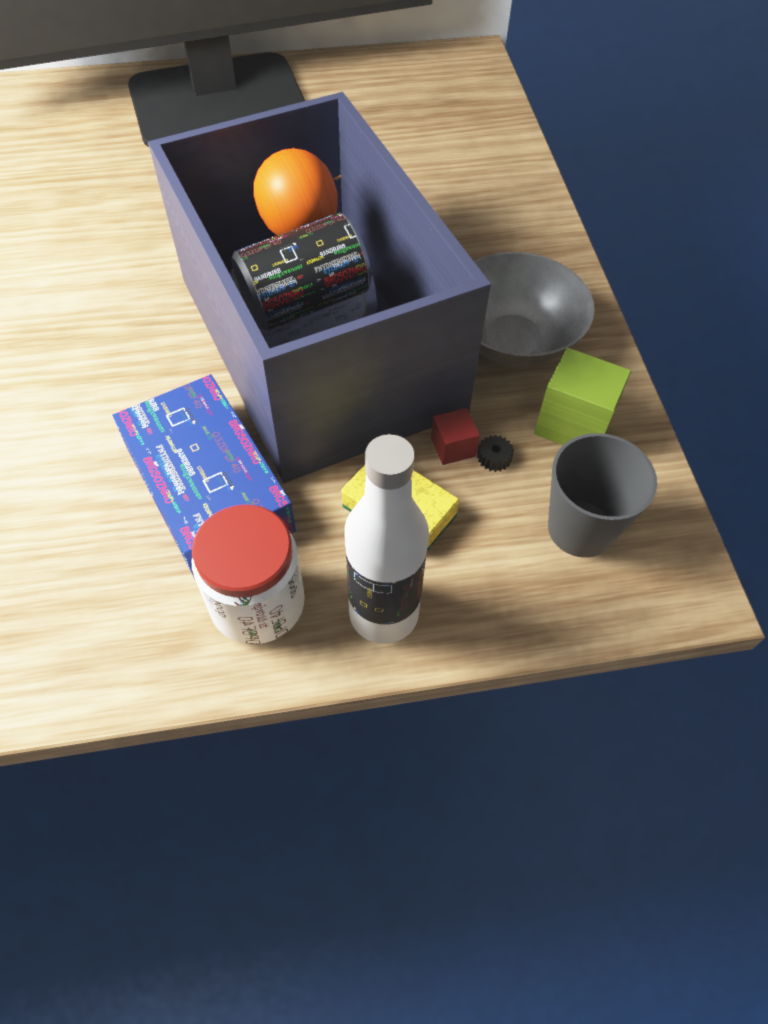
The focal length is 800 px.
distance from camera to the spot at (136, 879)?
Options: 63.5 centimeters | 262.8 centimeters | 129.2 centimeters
129.2 centimeters
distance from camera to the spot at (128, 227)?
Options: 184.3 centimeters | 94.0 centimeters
94.0 centimeters
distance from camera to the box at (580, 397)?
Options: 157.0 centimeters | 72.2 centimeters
72.2 centimeters
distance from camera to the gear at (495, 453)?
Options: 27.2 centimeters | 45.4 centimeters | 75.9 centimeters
75.9 centimeters
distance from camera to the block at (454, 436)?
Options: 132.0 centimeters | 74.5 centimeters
74.5 centimeters
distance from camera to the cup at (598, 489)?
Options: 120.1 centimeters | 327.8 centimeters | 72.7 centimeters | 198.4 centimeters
72.7 centimeters
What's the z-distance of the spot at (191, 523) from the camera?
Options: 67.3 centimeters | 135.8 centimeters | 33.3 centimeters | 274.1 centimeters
67.3 centimeters
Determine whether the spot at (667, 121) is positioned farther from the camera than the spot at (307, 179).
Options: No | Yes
Yes
